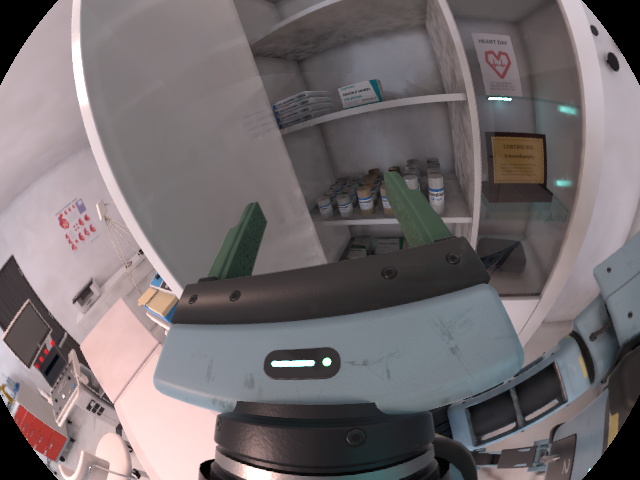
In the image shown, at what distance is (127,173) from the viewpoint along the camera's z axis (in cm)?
10.2

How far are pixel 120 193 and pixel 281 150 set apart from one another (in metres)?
0.427

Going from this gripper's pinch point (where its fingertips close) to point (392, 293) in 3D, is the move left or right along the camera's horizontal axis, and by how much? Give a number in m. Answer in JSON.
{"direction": "right", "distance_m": 0.018}

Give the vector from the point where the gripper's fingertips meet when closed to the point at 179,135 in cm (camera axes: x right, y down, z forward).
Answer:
(-13.7, -7.1, 0.9)

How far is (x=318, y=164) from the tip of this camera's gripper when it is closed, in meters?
0.711

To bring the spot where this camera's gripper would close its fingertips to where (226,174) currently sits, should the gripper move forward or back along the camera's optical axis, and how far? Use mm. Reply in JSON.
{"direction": "forward", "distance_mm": 87}

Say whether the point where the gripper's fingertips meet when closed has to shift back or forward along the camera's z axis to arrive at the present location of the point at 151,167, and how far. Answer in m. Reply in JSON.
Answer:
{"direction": "back", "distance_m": 0.024}

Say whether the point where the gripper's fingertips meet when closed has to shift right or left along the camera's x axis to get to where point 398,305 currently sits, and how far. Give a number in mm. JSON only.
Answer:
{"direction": "right", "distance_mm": 20}

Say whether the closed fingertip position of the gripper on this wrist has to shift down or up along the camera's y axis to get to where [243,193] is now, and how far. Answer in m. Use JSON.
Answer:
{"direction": "up", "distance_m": 0.033}

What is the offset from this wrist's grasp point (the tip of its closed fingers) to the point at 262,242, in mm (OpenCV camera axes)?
(-83, 33, 149)

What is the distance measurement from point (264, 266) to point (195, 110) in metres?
0.221

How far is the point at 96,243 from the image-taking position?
169.2 centimetres

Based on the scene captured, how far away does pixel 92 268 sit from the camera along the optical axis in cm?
162.3

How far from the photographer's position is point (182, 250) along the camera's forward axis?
0.494ft

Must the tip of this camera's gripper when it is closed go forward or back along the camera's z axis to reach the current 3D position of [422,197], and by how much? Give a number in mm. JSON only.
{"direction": "back", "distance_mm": 46}

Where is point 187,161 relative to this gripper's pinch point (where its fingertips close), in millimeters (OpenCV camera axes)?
(-129, -46, 20)

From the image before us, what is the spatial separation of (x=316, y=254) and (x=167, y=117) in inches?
19.74

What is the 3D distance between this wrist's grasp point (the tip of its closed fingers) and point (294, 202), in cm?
35.9

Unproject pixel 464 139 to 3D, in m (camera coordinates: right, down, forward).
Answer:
(0.372, -0.258, 0.421)

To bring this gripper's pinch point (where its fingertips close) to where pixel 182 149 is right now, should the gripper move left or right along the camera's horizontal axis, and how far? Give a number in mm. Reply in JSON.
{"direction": "left", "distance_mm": 133}
